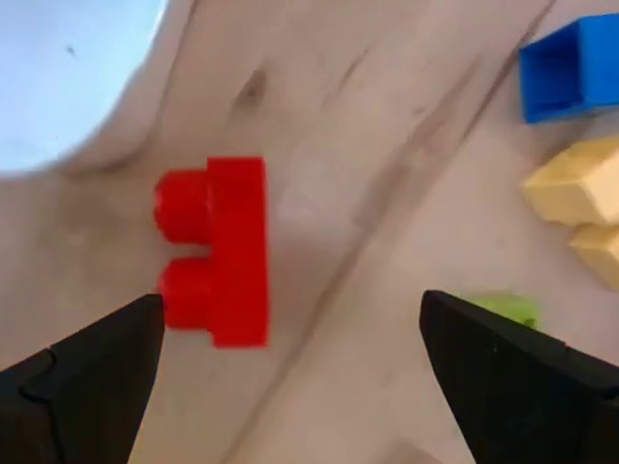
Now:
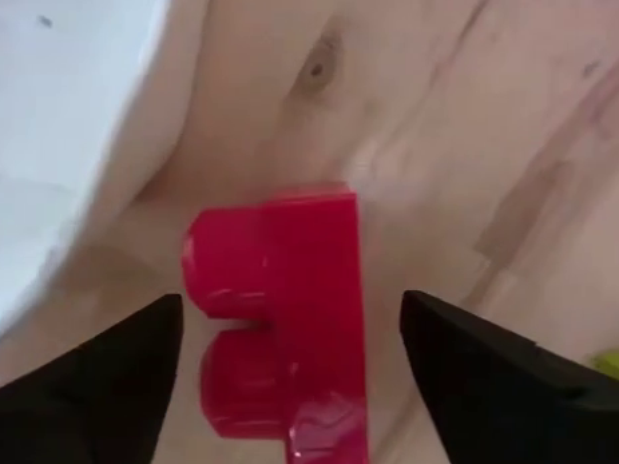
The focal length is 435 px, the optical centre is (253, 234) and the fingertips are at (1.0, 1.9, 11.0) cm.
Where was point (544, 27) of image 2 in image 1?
[391, 82]
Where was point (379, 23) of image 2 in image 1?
[291, 67]
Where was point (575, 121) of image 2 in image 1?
[411, 141]
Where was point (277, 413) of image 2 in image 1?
[209, 312]
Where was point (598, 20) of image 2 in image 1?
[423, 81]
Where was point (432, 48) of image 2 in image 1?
[324, 85]
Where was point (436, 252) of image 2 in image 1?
[326, 219]
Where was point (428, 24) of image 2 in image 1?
[322, 71]
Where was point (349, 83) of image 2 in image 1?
[272, 102]
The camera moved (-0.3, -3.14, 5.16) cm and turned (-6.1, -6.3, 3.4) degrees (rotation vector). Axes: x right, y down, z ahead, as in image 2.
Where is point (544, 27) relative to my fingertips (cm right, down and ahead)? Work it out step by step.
Match in image 1: (391, 82)
Lens distortion: small
Without the rotation = (391, 82) rotated by (6.1, 6.3, -3.4) degrees = (442, 10)
Parallax in x = 442 - 544 = -102 px
Pixels from centre = 442 - 253 = 189 px
Depth = (focal length * move right - pixels from centre * move ahead) / parallax = (435 * (-0.3) - 189 * 5.16) / (-102) = (-130.5 - 975.24) / (-102) = -1105.74 / (-102) = 10.8 cm
Right of the camera = (x - centre x) * depth / focal length = (544 - 253) * 10.8 / 435 = 7.2 cm
Down from the camera = (y - centre y) * depth / focal length = (27 - 234) * 10.8 / 435 = -5.1 cm
From the fingertips = (right, down, depth) - fingertips = (7.2, -5.1, 10.8) - (1.0, 1.9, 11.0) = (6.2, -7.0, -0.2) cm
Between the fingers? no
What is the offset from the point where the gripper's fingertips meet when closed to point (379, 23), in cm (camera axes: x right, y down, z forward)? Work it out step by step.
Match in image 1: (291, 67)
Lens distortion: small
Without the rotation = (291, 67) rotated by (6.1, 6.3, -3.4) degrees = (331, 5)
Parallax in x = 331 - 379 = -48 px
Pixels from centre = 331 - 253 = 78 px
Depth = (focal length * move right - pixels from centre * move ahead) / parallax = (435 * (-0.3) - 78 * 5.16) / (-48) = (-130.5 - 402.48) / (-48) = -532.98 / (-48) = 11.1 cm
Right of the camera = (x - centre x) * depth / focal length = (379 - 253) * 11.1 / 435 = 3.2 cm
Down from the camera = (y - centre y) * depth / focal length = (23 - 234) * 11.1 / 435 = -5.4 cm
From the fingertips = (right, down, depth) - fingertips = (3.2, -5.4, 11.1) - (1.0, 1.9, 11.0) = (2.2, -7.3, 0.1) cm
Between the fingers? no
